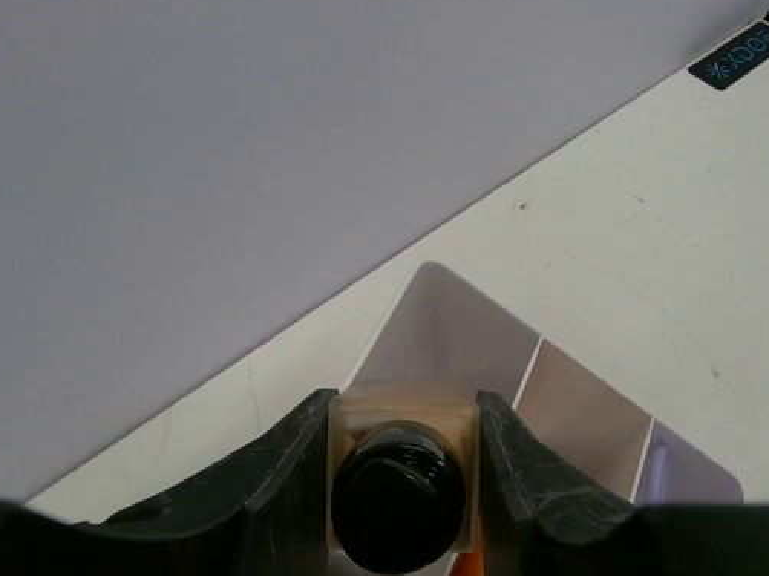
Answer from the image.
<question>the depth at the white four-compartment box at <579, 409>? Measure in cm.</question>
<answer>23.8</answer>
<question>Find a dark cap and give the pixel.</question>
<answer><399, 486></answer>
